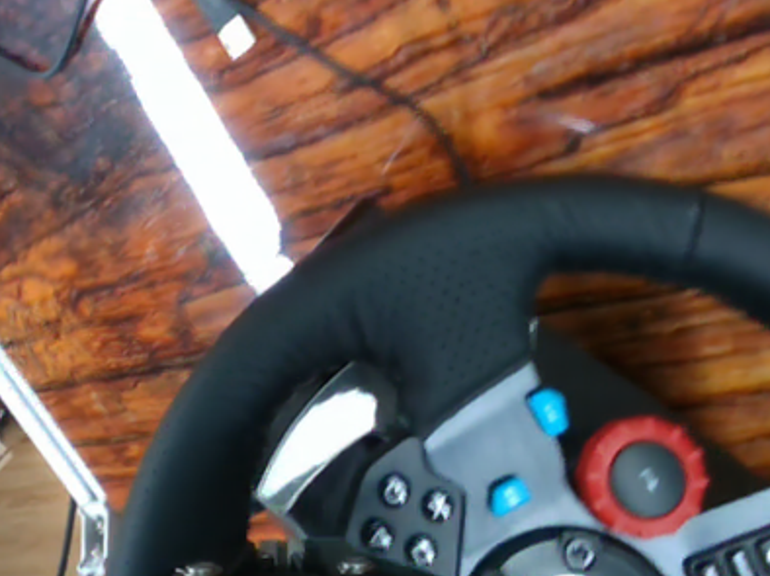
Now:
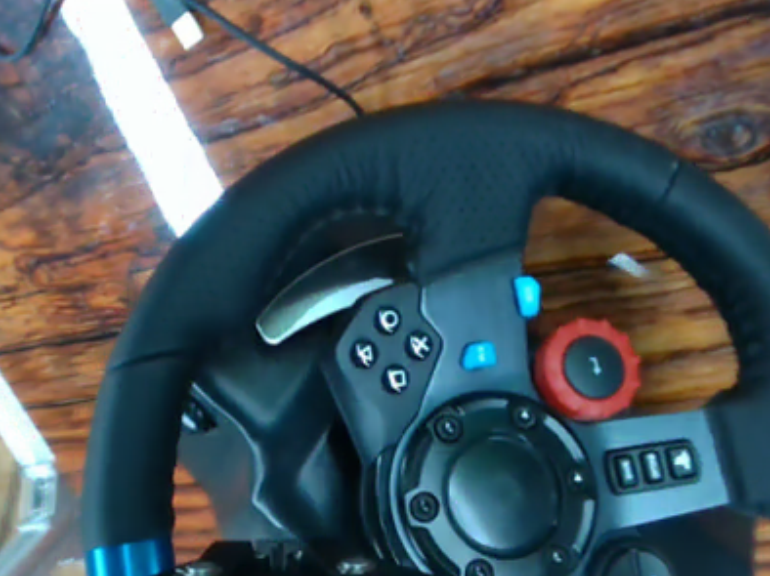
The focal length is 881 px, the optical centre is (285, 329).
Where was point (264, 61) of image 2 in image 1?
[322, 69]
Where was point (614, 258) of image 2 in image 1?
hidden
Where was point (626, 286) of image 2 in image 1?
hidden
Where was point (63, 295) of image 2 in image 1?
[109, 327]
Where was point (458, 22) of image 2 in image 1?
[553, 11]
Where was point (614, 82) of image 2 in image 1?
[741, 74]
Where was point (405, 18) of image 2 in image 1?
[489, 10]
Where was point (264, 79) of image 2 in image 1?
[325, 86]
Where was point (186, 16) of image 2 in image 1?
[236, 20]
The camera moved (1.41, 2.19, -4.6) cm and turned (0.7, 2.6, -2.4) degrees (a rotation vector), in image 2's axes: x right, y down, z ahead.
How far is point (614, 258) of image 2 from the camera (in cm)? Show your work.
In image 1: hidden, so can't triangulate
Depth ~ 40.3 cm
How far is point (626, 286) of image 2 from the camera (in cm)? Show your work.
In image 1: hidden, so can't triangulate
Depth ~ 40.8 cm
